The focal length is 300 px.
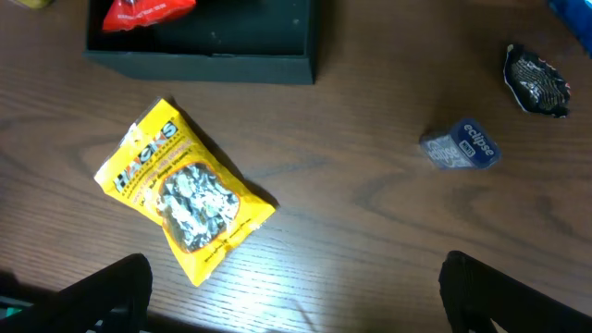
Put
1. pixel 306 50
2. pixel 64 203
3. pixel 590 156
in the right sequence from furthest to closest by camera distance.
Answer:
pixel 64 203 → pixel 590 156 → pixel 306 50

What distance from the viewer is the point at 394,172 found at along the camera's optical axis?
30.2 cm

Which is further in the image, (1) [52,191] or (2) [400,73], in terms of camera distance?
(1) [52,191]

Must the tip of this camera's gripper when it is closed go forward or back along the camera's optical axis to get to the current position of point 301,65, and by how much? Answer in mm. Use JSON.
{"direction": "forward", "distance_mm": 157}

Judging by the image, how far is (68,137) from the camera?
0.344 m

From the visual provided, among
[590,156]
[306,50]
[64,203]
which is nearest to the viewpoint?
[306,50]

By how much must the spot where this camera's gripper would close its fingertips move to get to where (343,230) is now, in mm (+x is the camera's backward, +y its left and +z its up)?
(-212, -52, -33)

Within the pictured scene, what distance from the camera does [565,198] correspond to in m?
0.284

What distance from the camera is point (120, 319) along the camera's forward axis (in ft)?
0.268

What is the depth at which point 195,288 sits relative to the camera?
32.5 cm

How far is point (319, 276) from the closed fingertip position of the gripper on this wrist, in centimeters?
23.1

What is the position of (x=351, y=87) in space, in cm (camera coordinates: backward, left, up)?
(-30.8, -5.9, 8.0)

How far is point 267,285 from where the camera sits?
12.42 inches

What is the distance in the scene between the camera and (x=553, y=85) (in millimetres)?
265

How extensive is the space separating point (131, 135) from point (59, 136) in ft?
0.346

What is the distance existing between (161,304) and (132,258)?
29.0cm

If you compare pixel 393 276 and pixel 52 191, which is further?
pixel 52 191

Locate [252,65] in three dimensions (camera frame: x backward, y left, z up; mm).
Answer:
(-261, 35, 87)

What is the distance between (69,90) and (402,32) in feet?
1.232

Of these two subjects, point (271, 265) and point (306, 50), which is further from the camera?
point (271, 265)

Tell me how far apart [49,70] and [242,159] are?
0.256 metres

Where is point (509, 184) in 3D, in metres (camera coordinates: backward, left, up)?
(-0.290, -0.210, -0.019)

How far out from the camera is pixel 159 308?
32.9 cm

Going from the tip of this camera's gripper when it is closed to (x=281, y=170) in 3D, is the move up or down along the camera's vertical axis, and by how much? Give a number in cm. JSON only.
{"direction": "up", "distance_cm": 2.9}

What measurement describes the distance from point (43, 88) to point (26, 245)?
18.6cm

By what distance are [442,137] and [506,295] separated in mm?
195

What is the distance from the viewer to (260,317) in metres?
0.316
